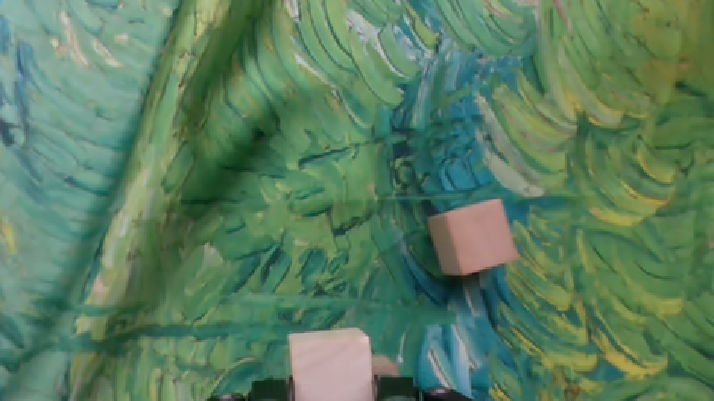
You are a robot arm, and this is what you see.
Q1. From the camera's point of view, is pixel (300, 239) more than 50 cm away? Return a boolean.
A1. False

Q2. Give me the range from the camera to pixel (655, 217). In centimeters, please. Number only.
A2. 37.3

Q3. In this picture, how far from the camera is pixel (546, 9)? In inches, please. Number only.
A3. 14.6

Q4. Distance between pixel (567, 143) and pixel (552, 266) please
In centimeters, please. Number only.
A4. 6.6

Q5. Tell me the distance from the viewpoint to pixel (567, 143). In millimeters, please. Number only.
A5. 368

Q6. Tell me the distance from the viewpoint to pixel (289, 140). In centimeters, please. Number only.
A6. 34.3

